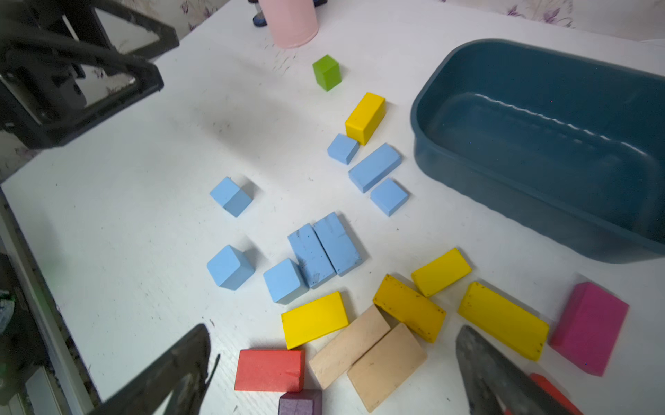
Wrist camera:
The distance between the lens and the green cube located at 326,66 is 35.0 centimeters.
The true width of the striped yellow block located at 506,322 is 3.1 centimeters.
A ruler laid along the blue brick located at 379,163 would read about 6.3 centimeters.
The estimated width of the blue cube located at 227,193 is 2.9 centimeters.
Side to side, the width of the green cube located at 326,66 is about 3.9 centimeters.
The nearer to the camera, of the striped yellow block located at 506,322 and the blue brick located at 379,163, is the striped yellow block.
